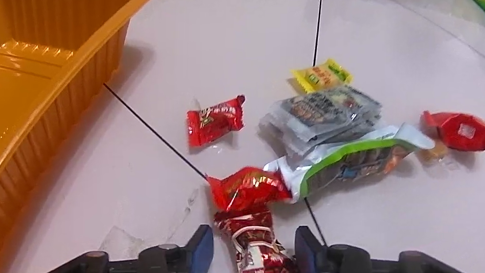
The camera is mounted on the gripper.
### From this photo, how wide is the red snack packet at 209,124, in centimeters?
~2.1 centimeters

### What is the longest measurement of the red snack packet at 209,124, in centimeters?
~3.7 centimeters

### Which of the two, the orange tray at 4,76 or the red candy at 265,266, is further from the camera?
the orange tray

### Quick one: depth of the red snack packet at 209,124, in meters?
~0.208 meters

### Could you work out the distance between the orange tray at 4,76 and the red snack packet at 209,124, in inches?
~8.3 inches

